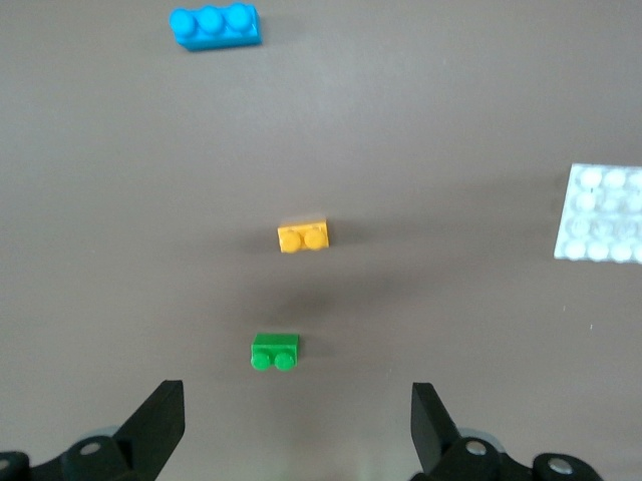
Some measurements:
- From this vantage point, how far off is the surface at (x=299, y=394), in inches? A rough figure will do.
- The camera sees the surface at (x=299, y=394) at a depth of 24 in.
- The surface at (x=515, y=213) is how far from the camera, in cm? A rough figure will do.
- The camera is separated from the surface at (x=515, y=213) by 53 cm.
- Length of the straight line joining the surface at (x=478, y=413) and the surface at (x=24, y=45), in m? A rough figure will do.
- Going straight from the surface at (x=478, y=413) to the surface at (x=24, y=45) covers 0.81 m.
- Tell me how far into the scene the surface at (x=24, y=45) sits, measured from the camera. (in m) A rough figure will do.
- In this image, the depth of the surface at (x=24, y=45) is roughly 0.47 m.
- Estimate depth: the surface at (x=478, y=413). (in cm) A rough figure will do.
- Relative to the camera, the surface at (x=478, y=413) sits at a depth of 61 cm.
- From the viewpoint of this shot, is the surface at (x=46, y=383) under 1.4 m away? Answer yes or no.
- yes
